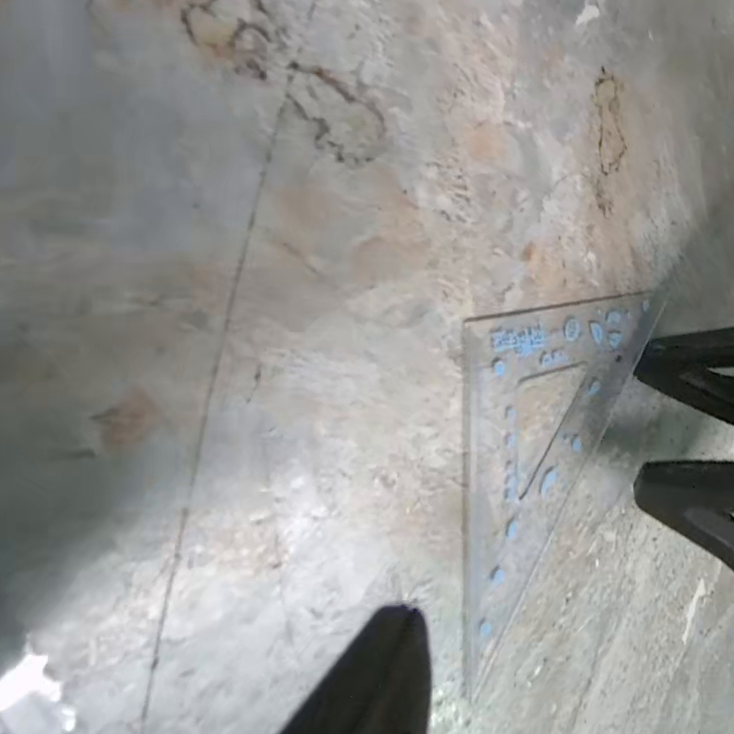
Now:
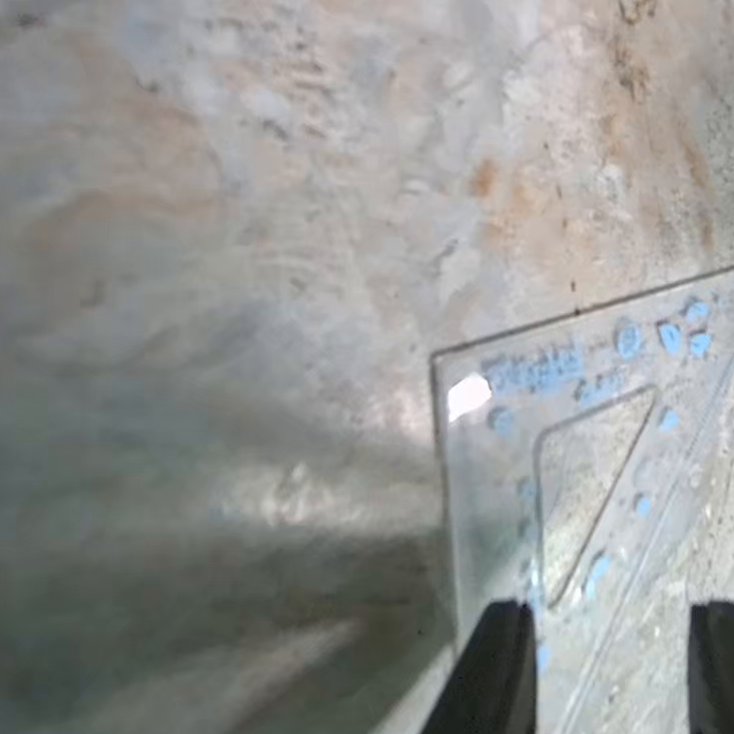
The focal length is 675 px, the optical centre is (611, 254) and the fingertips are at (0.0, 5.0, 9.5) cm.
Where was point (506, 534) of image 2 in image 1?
[498, 438]
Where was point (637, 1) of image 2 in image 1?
[610, 162]
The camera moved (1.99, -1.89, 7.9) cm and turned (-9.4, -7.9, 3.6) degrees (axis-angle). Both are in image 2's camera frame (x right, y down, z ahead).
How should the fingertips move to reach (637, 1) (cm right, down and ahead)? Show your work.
Same point in image 1: (610, 162)
Lens distortion: small
Corrected for the turn = (610, 162) rotated by (9.4, 7.9, -3.6) degrees = (696, 41)
Disparity in x = 696 - 637 = 59 px
Pixels from centre = 696 - 611 = 85 px
Depth = (focal length · move right - pixels from centre · move ahead) / disparity = (675 · 1.99 - 85 · 7.9) / 59 = (1343.25 - 671.5) / 59 = 671.75 / 59 = 11.4 cm
Right of the camera ≈ 0.4 cm
Down from the camera ≈ -4.0 cm
Offset = (right, down, depth) - fingertips = (0.4, -4.0, 11.4) - (0.0, 5.0, 9.5) = (0.4, -9.0, 1.9) cm
If I closed now, would that point be between the fingertips? no
